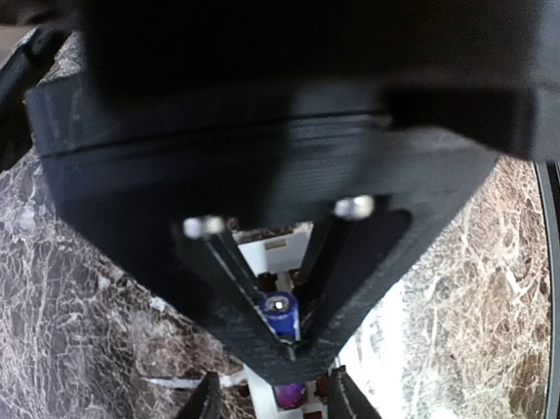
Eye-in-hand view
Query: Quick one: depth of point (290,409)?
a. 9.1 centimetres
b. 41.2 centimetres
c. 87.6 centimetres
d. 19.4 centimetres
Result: a.
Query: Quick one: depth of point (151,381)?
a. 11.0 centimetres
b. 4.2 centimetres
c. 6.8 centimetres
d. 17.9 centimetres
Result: a.
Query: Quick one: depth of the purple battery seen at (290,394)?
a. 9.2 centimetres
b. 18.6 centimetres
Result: a.
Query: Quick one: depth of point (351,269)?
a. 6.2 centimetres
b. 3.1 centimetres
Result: a.
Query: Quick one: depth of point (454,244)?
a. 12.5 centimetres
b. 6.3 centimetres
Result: a.
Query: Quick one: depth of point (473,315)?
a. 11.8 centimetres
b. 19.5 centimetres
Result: a.
